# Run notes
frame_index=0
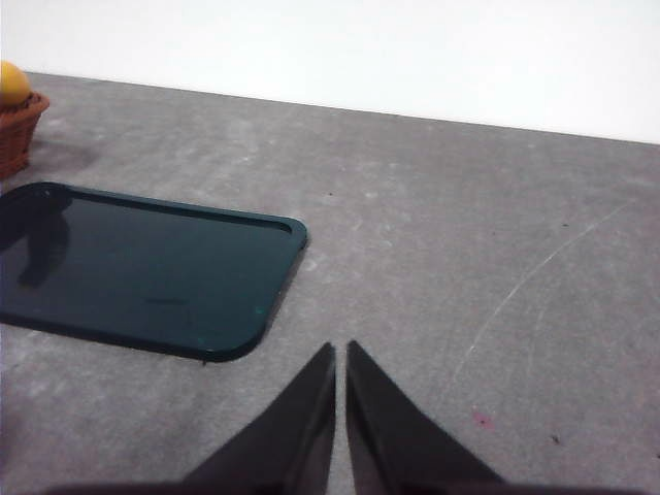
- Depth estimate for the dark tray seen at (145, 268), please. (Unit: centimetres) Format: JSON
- {"value_cm": 33.7}
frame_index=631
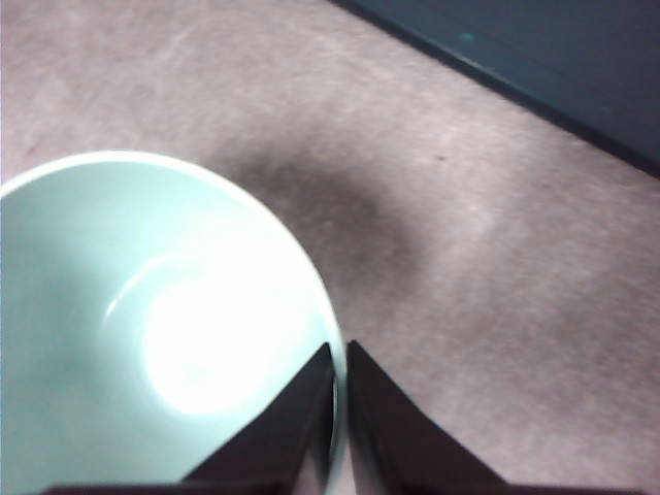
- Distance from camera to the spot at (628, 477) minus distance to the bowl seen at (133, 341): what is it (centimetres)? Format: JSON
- {"value_cm": -2.8}
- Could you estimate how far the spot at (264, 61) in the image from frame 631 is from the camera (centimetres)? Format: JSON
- {"value_cm": 17.1}
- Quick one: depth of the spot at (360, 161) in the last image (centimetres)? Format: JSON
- {"value_cm": 16.2}
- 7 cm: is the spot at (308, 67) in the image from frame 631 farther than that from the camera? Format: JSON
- {"value": true}
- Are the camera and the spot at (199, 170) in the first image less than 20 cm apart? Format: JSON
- {"value": false}
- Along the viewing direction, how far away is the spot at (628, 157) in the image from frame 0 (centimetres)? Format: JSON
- {"value_cm": 60.1}
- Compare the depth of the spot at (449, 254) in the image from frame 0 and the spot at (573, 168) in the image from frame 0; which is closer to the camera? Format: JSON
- {"value": "spot at (449, 254) in the image from frame 0"}
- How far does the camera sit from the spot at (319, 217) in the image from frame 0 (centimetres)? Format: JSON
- {"value_cm": 42.2}
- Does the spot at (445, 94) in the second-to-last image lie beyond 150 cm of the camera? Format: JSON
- {"value": false}
